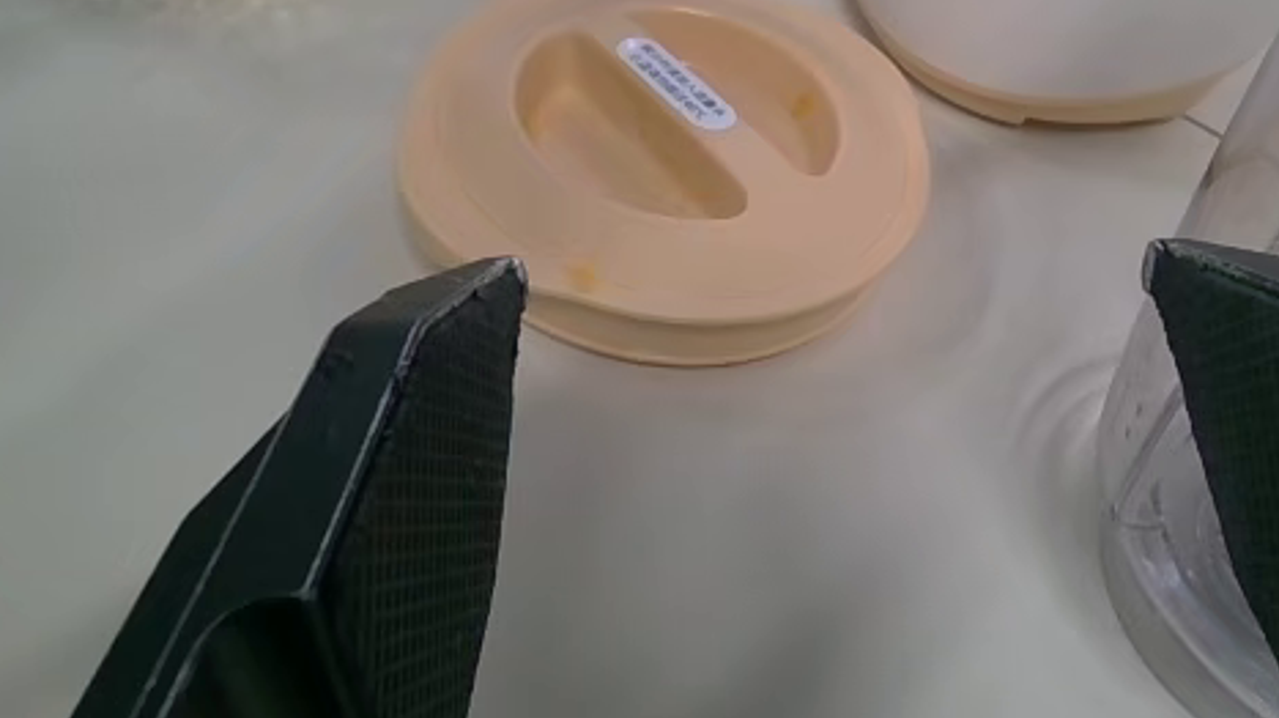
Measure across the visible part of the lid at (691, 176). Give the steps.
True span: about 12.6 cm
Edges: (408, 111), (915, 228)
Apparent span = sqrt((915 - 408)^2 + (228 - 111)^2) = 520 px
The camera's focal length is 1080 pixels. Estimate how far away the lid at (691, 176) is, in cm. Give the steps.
Distance = focal length * true span / apparent span = 1080 * 12.6 / 520 = 26.2 cm
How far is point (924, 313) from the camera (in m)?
0.265
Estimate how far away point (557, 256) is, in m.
0.239
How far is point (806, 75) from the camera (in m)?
0.298
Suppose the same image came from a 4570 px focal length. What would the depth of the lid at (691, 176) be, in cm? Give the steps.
Distance = focal length * true span / apparent span = 4570 * 12.6 / 520 = 110.7 cm
